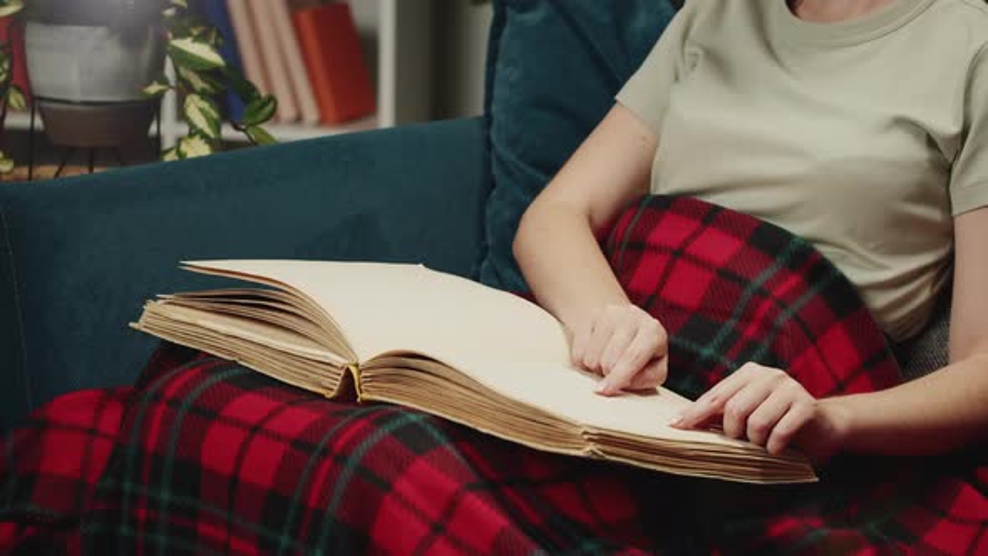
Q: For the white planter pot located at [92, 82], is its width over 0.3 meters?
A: No.
